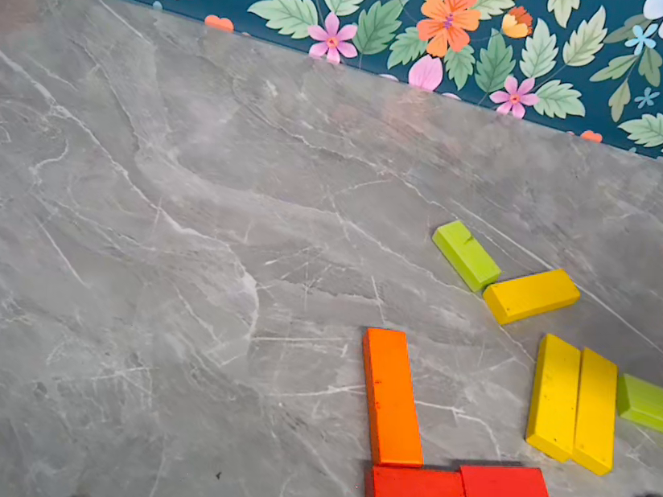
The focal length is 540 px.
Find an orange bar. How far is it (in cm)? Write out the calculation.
Pixel: (386, 359)
Endpoints: (383, 329), (398, 464)
Span in the image = sqrt((398 - 383)^2 + (464 - 329)^2) = 136 px
Actual span ≈ 8.6 cm
Distance from the camera = focal length * actual span / span in the image = 540 * 8.6 / 136 = 34.1 cm
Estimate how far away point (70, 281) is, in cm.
35.0
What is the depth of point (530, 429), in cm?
38.7
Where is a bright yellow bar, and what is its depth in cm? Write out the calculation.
Pixel: (601, 375)
Endpoints: (592, 472), (598, 355)
Span in the image = sqrt((598 - 592)^2 + (472 - 355)^2) = 117 px
Actual span ≈ 8.7 cm
Distance from the camera = focal length * actual span / span in the image = 540 * 8.7 / 117 = 40.2 cm
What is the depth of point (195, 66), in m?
0.54
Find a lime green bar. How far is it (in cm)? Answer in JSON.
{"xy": [649, 405], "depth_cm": 43.0}
